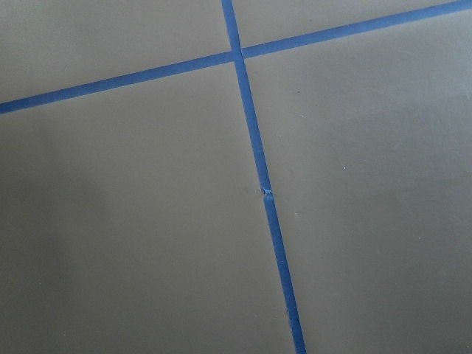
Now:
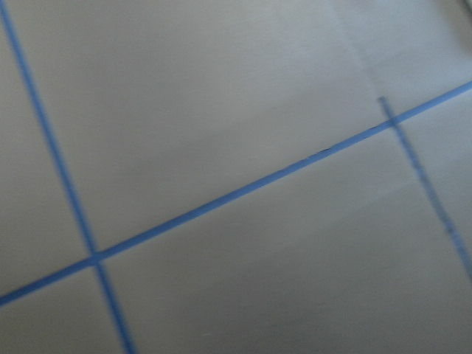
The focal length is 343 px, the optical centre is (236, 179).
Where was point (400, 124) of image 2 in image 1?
out of view
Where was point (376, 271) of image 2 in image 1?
out of view
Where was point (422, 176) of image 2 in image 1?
out of view
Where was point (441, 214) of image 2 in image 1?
out of view
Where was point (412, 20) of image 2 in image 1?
out of view
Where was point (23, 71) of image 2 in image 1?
out of view
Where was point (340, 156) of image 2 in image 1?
out of view
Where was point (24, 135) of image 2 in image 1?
out of view
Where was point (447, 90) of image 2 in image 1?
out of view
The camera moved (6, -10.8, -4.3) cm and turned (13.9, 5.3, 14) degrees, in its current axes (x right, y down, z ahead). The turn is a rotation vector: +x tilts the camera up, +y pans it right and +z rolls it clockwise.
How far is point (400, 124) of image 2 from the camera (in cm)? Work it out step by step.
Same point in image 1: out of view, so can't triangulate
Depth by eye ≈ 42.8 cm
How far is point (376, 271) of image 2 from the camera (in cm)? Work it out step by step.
Same point in image 1: out of view, so can't triangulate
Depth by eye ≈ 39.2 cm
